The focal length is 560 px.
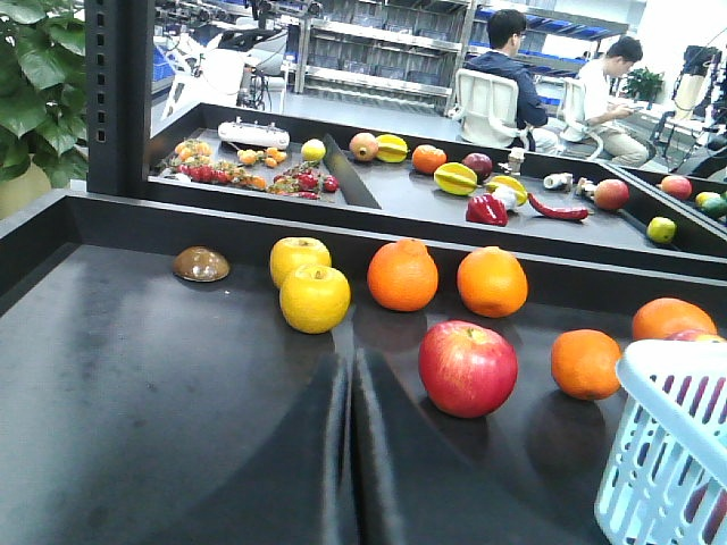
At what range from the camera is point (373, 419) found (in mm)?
90

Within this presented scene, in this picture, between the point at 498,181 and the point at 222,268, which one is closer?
the point at 222,268

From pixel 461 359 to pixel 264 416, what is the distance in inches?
7.65

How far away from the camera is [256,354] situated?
0.616m

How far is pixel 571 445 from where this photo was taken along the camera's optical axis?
56.7 cm

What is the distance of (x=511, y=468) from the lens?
1.709 feet

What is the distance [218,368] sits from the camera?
58.1cm

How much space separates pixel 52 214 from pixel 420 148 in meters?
0.977

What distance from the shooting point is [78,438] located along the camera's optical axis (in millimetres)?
458

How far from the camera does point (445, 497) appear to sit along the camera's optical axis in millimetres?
68

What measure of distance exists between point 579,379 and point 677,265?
49.2cm

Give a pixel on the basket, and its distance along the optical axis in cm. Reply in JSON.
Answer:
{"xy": [666, 454], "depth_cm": 38.4}

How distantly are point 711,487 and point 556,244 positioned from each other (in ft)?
2.091

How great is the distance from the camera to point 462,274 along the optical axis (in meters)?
0.780

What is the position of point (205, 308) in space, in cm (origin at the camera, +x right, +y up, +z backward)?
(-17.5, -7.2, -68.6)

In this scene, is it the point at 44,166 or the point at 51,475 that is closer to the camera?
the point at 51,475

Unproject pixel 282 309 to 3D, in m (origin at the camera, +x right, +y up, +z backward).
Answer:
(-0.086, -0.077, -0.720)

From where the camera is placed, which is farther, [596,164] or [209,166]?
[596,164]
